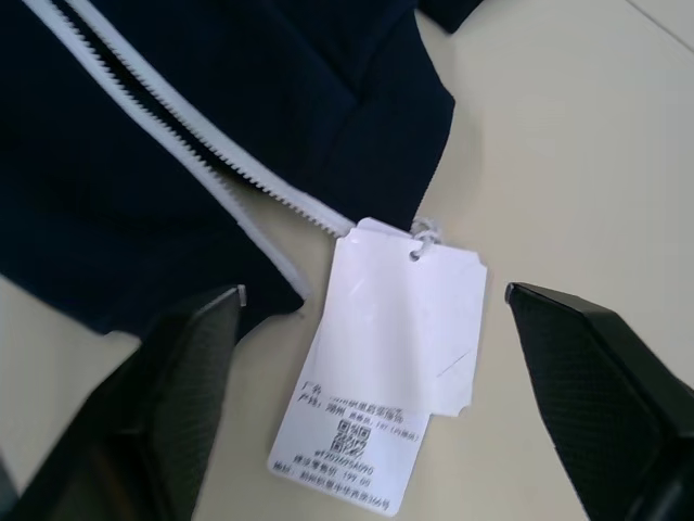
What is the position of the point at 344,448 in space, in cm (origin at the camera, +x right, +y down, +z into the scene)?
(0.1, 7.2, 16.4)

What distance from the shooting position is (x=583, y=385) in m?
0.072

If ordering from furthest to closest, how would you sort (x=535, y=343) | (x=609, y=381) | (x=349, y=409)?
(x=349, y=409) > (x=535, y=343) > (x=609, y=381)

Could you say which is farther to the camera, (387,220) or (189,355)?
(387,220)

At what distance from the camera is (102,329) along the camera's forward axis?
158 millimetres

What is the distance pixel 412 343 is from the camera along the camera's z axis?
174 mm

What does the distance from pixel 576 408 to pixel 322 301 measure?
4.56 inches

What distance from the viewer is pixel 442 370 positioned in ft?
0.571

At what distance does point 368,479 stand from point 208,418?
106 mm

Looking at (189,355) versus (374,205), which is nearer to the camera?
(189,355)

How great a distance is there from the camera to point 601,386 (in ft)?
0.221

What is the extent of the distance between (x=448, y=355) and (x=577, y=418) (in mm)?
103

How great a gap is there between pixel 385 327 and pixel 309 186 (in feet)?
0.218

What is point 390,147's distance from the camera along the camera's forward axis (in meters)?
0.190

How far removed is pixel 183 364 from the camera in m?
0.067

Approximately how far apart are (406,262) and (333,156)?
0.055 meters

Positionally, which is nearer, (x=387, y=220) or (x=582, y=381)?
(x=582, y=381)

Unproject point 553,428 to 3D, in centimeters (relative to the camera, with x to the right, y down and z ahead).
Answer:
(4.1, 3.3, 8.2)

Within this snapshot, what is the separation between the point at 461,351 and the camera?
0.177 metres

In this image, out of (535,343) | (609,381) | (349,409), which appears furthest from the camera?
(349,409)

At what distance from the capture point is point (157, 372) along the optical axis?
0.063 metres

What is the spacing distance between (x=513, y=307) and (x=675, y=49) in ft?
0.846

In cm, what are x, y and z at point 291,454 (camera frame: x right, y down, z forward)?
(-1.9, 7.4, 16.3)
